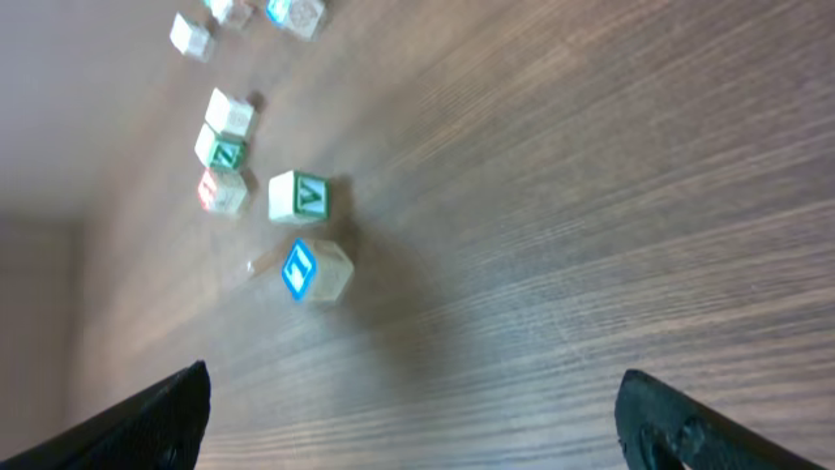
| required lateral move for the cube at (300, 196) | left |
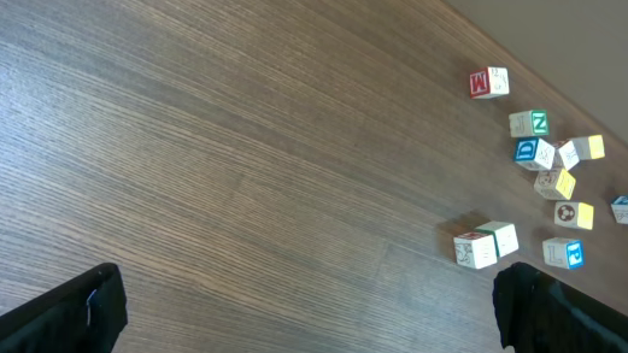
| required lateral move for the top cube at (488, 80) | right |
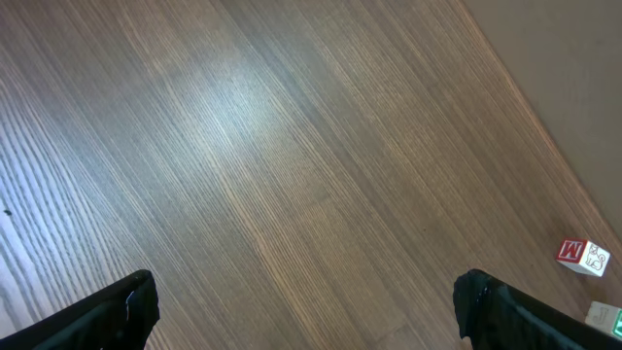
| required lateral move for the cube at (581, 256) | right |
